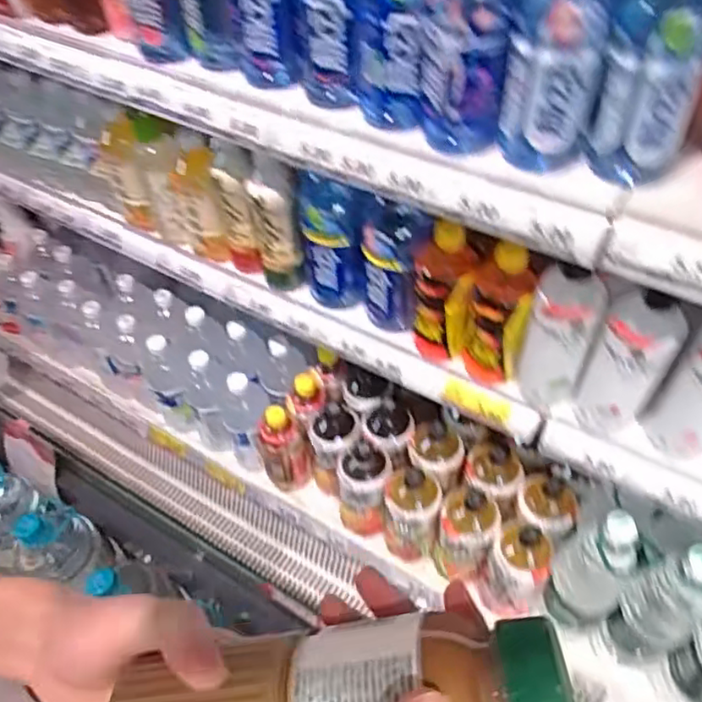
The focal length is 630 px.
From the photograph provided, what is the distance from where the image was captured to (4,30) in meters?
0.775

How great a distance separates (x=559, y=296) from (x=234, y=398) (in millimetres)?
559

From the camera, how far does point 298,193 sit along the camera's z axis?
2.465 feet

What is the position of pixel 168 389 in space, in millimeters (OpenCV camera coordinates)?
(-315, 66, 1087)

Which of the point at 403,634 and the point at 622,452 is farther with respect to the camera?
the point at 622,452

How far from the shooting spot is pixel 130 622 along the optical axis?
0.823ft

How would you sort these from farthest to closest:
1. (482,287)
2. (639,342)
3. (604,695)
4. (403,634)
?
1. (604,695)
2. (482,287)
3. (639,342)
4. (403,634)

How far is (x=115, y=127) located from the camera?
0.859 m

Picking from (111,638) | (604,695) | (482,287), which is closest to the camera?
(111,638)

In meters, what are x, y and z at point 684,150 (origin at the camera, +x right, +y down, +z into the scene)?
(0.292, -0.175, 0.550)

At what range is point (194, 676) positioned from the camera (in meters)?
0.228

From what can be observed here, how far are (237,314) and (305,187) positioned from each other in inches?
15.22

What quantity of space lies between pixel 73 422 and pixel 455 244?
0.971m

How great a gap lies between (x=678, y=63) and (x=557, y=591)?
66.3cm

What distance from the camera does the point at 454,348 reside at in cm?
77.4

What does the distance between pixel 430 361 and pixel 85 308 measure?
2.134 feet

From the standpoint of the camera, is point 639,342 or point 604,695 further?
point 604,695

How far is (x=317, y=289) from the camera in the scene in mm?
844

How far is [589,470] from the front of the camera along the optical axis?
0.732 meters

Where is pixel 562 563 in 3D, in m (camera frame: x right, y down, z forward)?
(0.282, 0.284, 0.841)

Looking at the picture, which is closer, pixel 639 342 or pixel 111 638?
pixel 111 638

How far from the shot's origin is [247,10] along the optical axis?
614 mm

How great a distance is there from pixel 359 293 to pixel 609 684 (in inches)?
26.22
